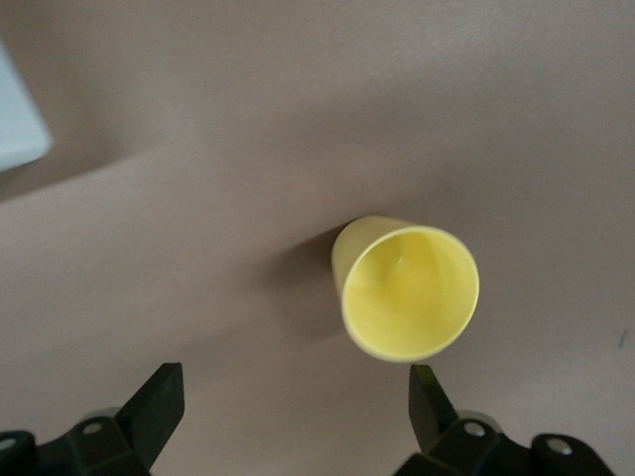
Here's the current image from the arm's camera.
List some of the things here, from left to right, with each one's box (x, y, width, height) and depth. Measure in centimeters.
1. white plastic object: [0, 42, 52, 130], 20.8 cm
2. yellow plastic cup: [331, 216, 148, 146], 26.8 cm

